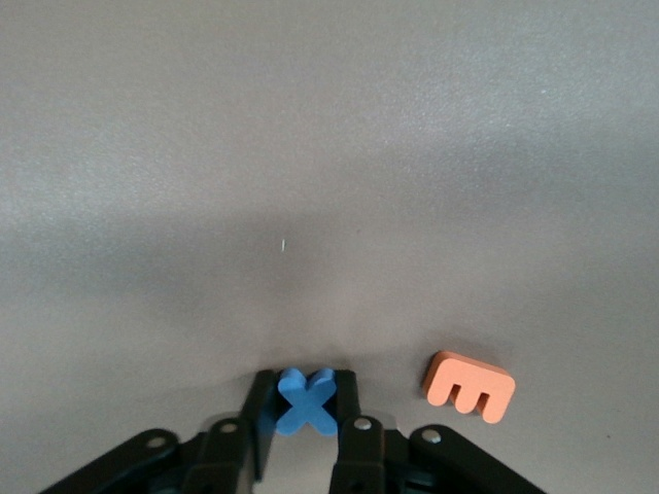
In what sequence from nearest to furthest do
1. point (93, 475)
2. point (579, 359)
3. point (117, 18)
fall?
point (93, 475), point (117, 18), point (579, 359)

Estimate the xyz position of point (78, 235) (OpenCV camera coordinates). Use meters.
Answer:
(-0.094, -0.005, 0.147)

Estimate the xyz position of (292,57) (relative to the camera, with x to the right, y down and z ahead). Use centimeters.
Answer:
(-1.4, -6.7, 13.8)

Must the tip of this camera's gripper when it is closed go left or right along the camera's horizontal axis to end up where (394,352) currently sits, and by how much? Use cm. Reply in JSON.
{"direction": "right", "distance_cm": 3.5}

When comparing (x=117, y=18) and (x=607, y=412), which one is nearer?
(x=117, y=18)

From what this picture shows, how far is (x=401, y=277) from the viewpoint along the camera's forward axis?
0.495 feet

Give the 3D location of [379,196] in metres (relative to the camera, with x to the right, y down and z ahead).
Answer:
(0.017, -0.019, 0.146)

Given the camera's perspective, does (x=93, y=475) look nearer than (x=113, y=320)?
Yes

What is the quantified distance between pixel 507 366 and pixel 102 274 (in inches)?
6.33

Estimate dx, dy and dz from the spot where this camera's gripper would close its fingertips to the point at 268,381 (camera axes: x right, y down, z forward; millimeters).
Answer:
(-13, -11, -16)

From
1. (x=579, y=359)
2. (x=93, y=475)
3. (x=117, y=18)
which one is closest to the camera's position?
(x=93, y=475)

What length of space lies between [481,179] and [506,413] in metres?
0.10

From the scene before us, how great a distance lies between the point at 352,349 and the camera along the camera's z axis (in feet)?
0.51

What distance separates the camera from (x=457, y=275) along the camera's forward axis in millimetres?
151

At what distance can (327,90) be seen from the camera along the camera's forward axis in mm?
140

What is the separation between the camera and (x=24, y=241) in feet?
0.48

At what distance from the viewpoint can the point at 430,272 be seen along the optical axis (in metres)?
0.15

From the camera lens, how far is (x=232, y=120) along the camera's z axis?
141 mm

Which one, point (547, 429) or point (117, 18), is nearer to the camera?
point (117, 18)

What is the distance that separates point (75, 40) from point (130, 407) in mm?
137

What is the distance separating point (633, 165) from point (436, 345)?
0.10 metres

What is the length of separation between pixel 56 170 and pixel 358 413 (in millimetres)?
136

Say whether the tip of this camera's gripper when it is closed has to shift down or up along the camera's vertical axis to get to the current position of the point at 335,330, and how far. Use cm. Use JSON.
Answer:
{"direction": "up", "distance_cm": 2.8}

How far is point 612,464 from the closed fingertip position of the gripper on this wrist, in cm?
13.1

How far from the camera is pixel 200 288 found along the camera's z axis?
0.15 metres

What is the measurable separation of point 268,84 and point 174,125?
0.04 m

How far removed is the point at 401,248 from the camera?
0.15m
